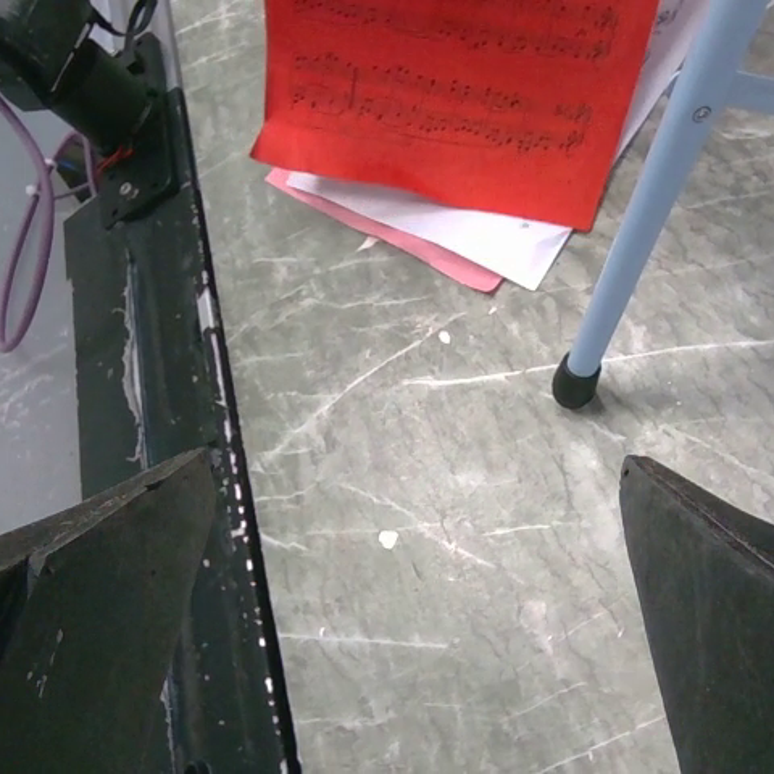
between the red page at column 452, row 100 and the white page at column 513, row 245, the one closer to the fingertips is the white page.
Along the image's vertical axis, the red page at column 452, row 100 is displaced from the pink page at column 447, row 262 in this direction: up.
